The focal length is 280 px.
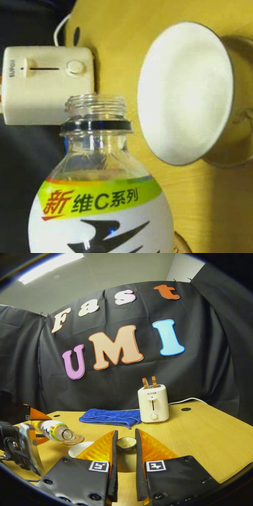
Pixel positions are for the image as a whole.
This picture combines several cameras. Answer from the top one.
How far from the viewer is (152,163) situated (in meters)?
0.278

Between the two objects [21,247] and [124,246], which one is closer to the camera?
[124,246]

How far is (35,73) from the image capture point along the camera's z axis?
0.413 metres

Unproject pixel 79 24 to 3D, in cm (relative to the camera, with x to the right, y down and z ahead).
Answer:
(-10.9, -30.0, 63.4)

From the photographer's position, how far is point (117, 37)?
1.326ft

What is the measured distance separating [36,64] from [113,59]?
124 millimetres

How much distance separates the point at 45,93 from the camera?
0.419m

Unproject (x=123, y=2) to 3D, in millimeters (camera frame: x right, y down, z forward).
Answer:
(0, -227, 392)

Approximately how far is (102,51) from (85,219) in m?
0.425

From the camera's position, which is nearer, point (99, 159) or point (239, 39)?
point (99, 159)

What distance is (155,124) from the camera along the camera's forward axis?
15.4cm

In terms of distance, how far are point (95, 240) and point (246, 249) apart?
120 millimetres

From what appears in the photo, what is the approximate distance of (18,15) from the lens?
730 mm

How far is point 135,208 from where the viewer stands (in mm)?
85

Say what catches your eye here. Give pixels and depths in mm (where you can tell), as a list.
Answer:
- white teacup (190, 94)
- toaster (43, 83): 417 mm
- water bottle (101, 251)

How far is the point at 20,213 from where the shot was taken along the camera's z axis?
24.18 inches

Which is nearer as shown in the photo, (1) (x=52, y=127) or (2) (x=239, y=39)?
(2) (x=239, y=39)

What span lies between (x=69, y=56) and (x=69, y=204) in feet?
1.333
